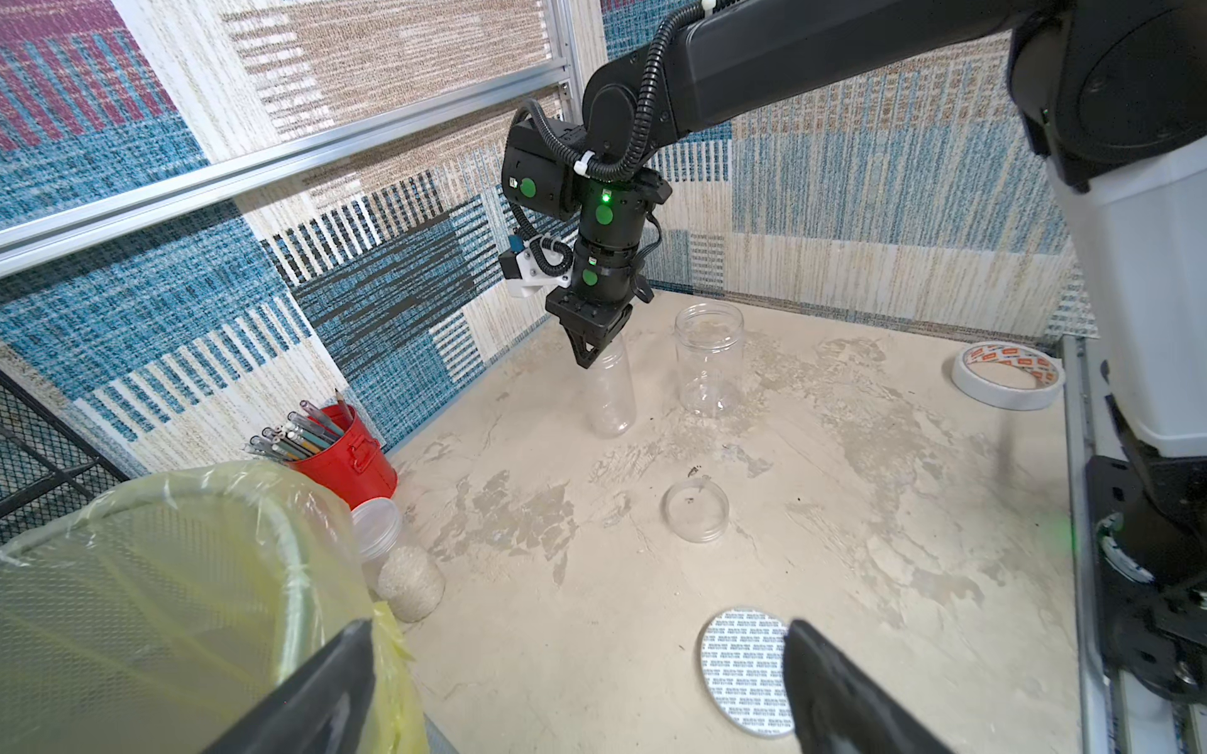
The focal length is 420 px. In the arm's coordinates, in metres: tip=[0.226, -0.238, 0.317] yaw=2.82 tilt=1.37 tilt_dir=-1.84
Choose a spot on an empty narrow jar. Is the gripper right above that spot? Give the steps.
Empty narrow jar: pixel (611, 397)
Where the gripper would land: below the image
Offset right in the image ≈ -0.024 m
Offset up in the image ≈ 0.342 m
Image right, in the arm's axes = (cos(yaw), sin(yaw)) = (cos(2.82), sin(2.82)) = (-0.949, 0.316)
Image up, in the arm's axes = (-sin(yaw), cos(yaw)) = (-0.316, -0.949)
Move = offset right × image right + offset up × image up = -0.024 × (-0.949, 0.316) + 0.342 × (-0.316, -0.949) = (-0.085, -0.332) m
New position = tip + move = (0.226, -0.238) + (-0.085, -0.332) = (0.141, -0.570) m
Length of the move = √((-0.085)² + (-0.332)²) = 0.343 m
Lined up (within 0.02 m)? 0.343 ≥ 0.02, so no
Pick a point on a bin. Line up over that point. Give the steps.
Bin: pixel (215, 485)
Where the gripper would land: below the image
Offset right in the image ≈ -0.191 m
Offset up in the image ≈ 0.083 m
Image right, in the arm's axes = (cos(yaw), sin(yaw)) = (cos(2.82), sin(2.82)) = (-0.949, 0.316)
Image up, in the arm's axes = (-sin(yaw), cos(yaw)) = (-0.316, -0.949)
Move = offset right × image right + offset up × image up = -0.191 × (-0.949, 0.316) + 0.083 × (-0.316, -0.949) = (0.155, -0.139) m
New position = tip + move = (0.226, -0.238) + (0.155, -0.139) = (0.381, -0.377) m
Length of the move = √(0.155² + (-0.139)²) = 0.208 m
Lined up before the move (within 0.02 m)? 0.208 ≥ 0.02, so no
